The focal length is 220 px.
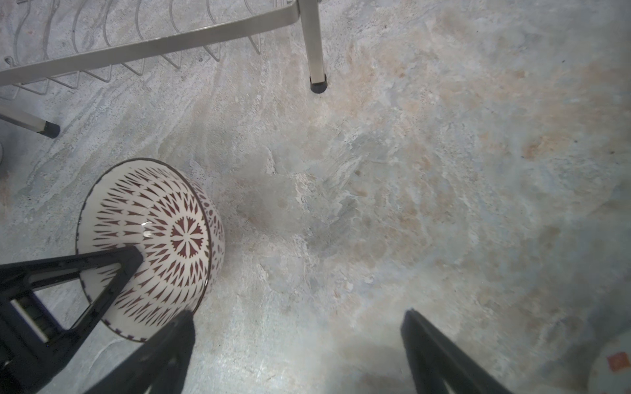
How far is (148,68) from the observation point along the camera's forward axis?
250 mm

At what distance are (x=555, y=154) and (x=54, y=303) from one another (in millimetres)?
466

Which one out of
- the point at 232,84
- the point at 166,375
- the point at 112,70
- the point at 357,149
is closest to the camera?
the point at 166,375

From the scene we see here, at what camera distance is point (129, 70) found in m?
0.248

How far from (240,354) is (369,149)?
0.197 metres

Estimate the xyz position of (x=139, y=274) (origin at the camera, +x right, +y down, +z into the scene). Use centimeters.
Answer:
(-13.3, 6.1, 18.6)

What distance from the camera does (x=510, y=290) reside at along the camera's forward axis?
161mm

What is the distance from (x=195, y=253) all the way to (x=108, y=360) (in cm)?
12.6

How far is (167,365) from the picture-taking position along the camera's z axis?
7.5 cm

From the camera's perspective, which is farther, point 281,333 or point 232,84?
point 232,84

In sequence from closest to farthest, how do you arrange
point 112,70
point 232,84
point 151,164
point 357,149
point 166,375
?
point 166,375, point 151,164, point 357,149, point 232,84, point 112,70

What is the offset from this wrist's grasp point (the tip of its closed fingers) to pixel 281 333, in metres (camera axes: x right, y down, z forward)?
(-0.013, 0.054, 0.088)

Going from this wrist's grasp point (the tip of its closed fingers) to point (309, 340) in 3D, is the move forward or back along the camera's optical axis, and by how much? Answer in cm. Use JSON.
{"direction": "forward", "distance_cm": 8.4}

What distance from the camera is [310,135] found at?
206 mm

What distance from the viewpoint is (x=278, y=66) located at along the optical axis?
0.730ft

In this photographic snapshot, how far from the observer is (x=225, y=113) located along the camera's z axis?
22.4 centimetres

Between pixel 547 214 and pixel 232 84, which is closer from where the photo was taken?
pixel 547 214

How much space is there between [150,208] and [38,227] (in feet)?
0.547

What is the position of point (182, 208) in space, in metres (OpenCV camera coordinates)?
(-0.102, 0.009, 0.195)

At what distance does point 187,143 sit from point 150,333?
0.159m

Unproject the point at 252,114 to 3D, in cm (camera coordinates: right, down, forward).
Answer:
(-4.6, -7.7, 21.9)

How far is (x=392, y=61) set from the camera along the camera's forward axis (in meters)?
0.204

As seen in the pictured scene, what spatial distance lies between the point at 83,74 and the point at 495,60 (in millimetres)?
433

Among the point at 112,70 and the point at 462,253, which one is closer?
the point at 462,253

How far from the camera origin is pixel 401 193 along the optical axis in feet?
0.605

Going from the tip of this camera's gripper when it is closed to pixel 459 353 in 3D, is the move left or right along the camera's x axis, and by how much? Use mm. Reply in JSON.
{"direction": "right", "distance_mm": 50}

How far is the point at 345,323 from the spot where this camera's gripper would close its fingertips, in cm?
10.0
